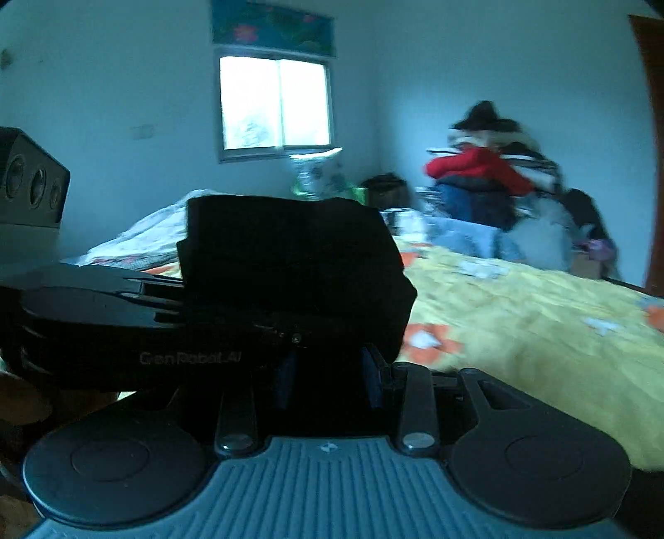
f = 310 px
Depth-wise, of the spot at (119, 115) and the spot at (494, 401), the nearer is the spot at (494, 401).
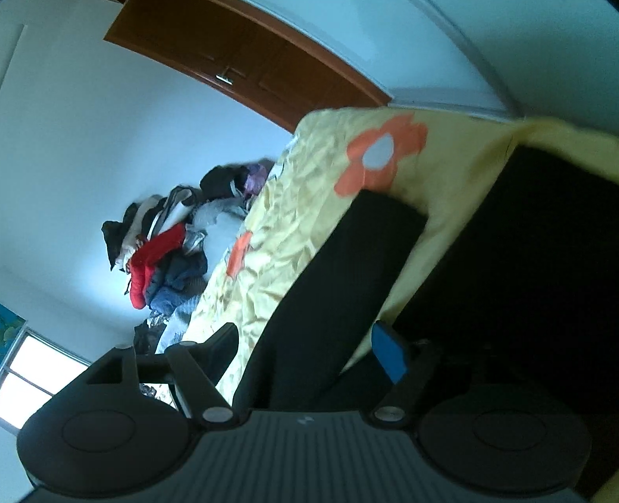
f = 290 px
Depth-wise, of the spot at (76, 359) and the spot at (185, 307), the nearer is the spot at (185, 307).
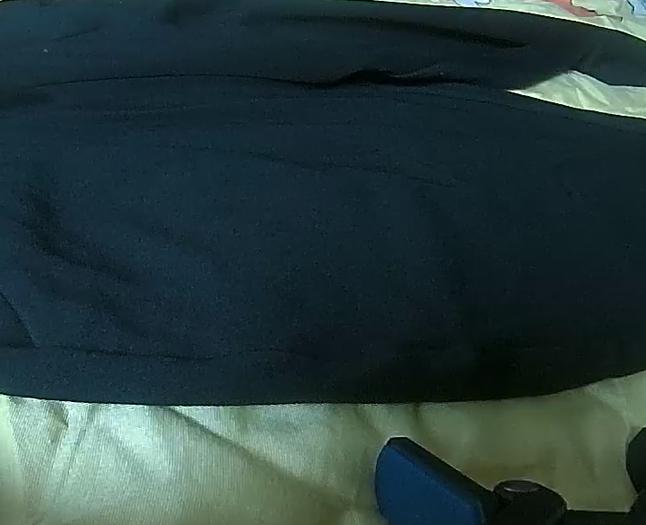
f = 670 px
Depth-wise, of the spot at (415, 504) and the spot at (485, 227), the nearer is the spot at (415, 504).
